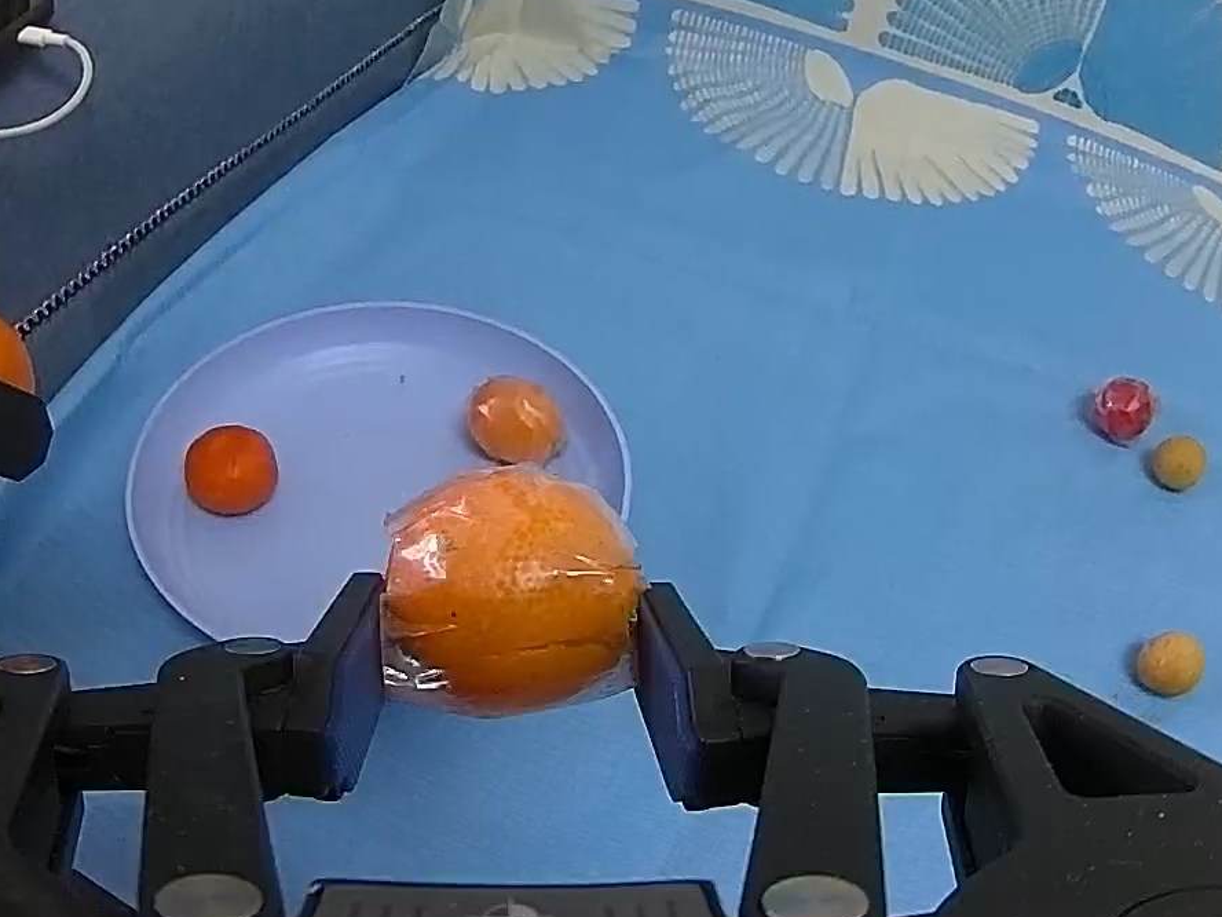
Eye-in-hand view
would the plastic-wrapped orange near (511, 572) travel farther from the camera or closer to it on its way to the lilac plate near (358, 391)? Farther
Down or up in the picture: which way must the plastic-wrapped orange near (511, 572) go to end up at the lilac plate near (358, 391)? Up
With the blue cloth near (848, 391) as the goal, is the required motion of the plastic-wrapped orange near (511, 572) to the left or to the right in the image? Right
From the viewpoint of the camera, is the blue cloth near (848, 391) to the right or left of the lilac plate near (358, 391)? Right
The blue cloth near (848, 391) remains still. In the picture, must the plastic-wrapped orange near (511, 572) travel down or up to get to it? Up
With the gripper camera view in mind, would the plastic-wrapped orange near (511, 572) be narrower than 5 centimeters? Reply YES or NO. YES
